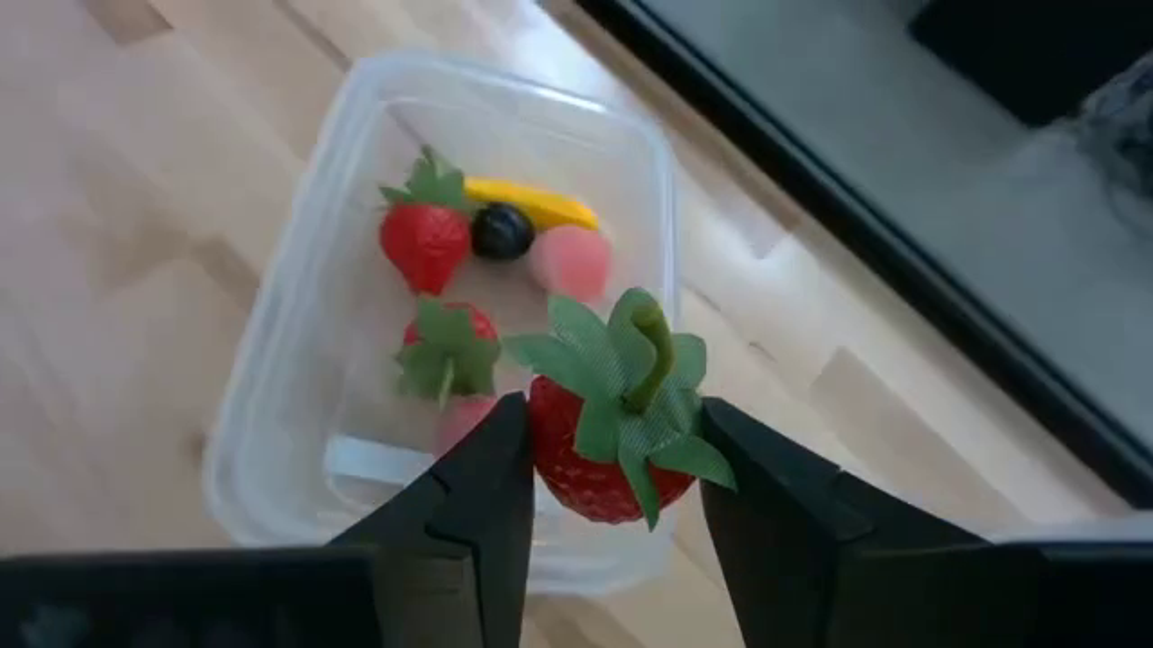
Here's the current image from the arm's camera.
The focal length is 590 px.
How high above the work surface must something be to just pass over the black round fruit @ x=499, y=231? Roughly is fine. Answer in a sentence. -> It reaches 23 millimeters.
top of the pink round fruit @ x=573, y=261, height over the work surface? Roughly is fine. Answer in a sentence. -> It reaches 29 millimeters.
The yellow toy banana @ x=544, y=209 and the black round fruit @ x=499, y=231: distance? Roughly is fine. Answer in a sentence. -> My estimate is 23 millimeters.
